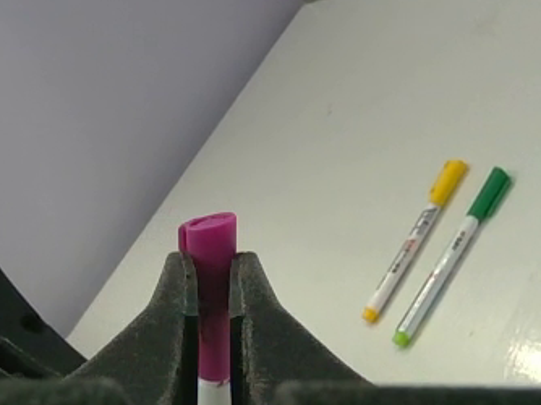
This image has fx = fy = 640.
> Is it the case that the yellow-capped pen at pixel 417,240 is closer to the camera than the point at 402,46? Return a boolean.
True
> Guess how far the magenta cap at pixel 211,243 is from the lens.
14.0 cm.
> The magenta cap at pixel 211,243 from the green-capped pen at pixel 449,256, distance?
32.9 cm.
